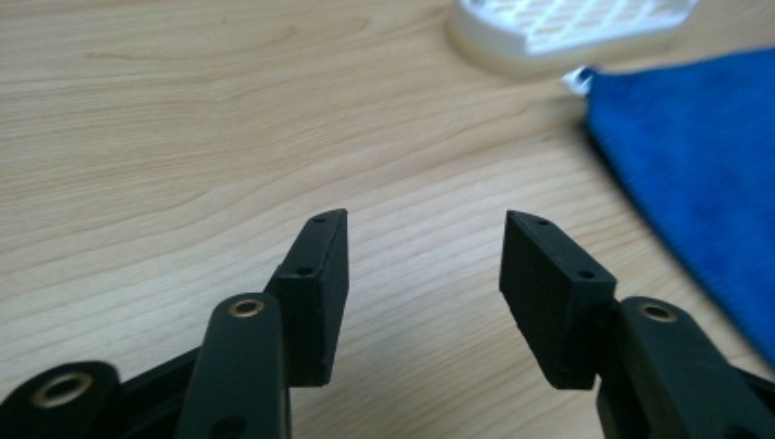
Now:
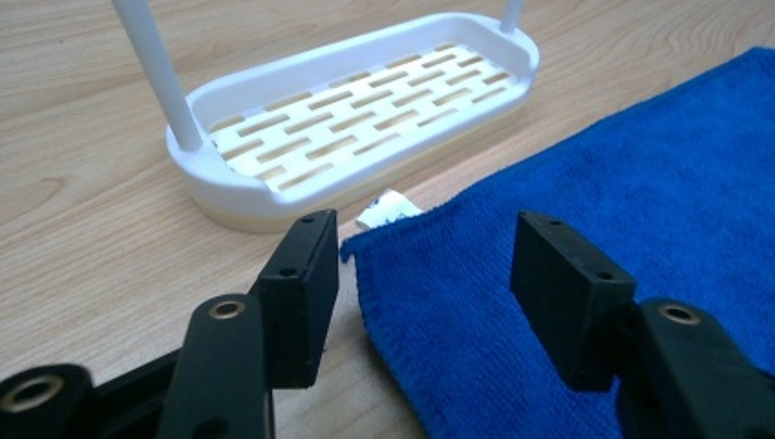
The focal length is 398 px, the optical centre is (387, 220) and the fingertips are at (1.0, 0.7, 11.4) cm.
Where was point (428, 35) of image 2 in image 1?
out of view
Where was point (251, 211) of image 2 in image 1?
[506, 53]
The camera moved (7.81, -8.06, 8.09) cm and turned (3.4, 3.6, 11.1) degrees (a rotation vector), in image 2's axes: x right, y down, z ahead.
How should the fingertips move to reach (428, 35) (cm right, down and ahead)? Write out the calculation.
In image 1: out of view, so can't triangulate
Estimated depth ≈ 20.2 cm
Right of the camera = (x - centre x) · depth / focal length = (428 - 387) · 20.2 / 398 = 2.1 cm
Down from the camera = (y - centre y) · depth / focal length = (35 - 220) · 20.2 / 398 = -9.4 cm
From the fingertips = (right, down, depth) - fingertips = (2.1, -9.4, 20.2) - (1.0, 0.7, 11.4) = (1.1, -10.1, 8.8) cm
Would closing now pinch that exact spot? no
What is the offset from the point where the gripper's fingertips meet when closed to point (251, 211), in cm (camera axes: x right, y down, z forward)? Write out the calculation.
In image 1: (506, 53)
Lens distortion: small
Without the rotation = (506, 53) rotated by (-3.4, -3.6, -11.1) degrees = (446, 66)
Disparity in x = 446 - 251 = 195 px
Pixels from centre = 446 - 387 = 59 px
Depth = (focal length · move right - pixels from centre · move ahead) / disparity = (398 · 7.81 - 59 · 8.09) / 195 = (3108.38 - 477.31) / 195 = 2631.07 / 195 = 13.5 cm
Right of the camera = (x - centre x) · depth / focal length = (251 - 387) · 13.5 / 398 = -4.6 cm
Down from the camera = (y - centre y) · depth / focal length = (211 - 220) · 13.5 / 398 = -0.3 cm
From the fingertips = (right, down, depth) - fingertips = (-4.6, -0.3, 13.5) - (1.0, 0.7, 11.4) = (-5.6, -1.0, 2.1) cm
Would closing now pinch that exact spot? no
